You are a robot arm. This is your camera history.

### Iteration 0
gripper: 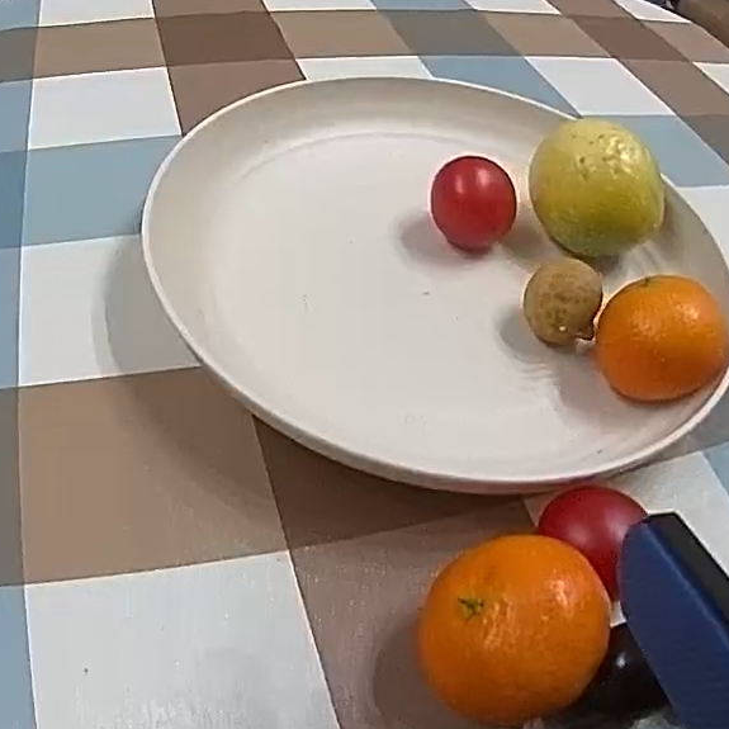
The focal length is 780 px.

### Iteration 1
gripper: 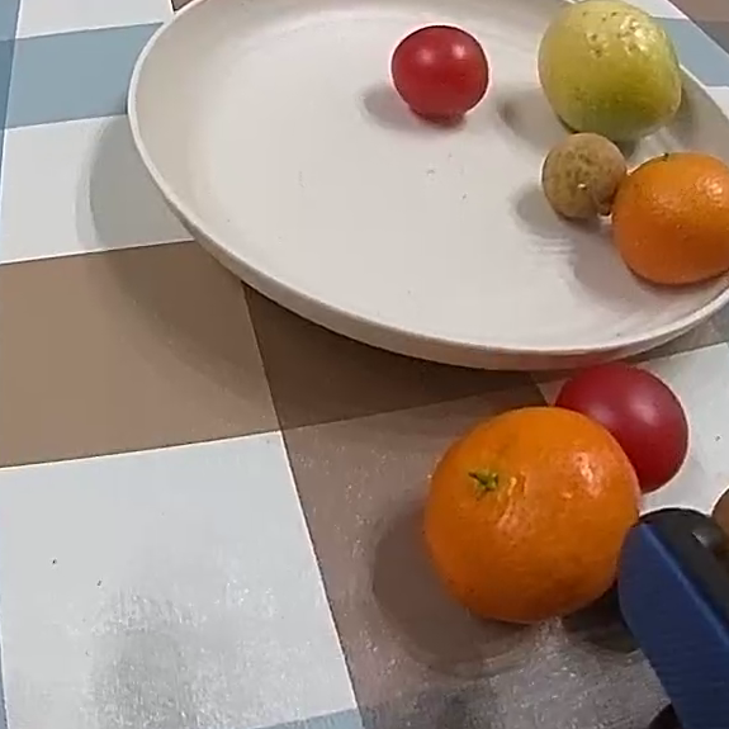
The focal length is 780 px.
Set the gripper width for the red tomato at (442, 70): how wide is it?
0.033 m
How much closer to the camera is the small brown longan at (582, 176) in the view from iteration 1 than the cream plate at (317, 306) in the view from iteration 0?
0.039 m
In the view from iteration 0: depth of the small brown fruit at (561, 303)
0.231 m
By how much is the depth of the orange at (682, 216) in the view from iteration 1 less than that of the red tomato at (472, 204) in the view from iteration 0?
0.071 m
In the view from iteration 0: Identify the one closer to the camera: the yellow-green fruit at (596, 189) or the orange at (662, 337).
the orange
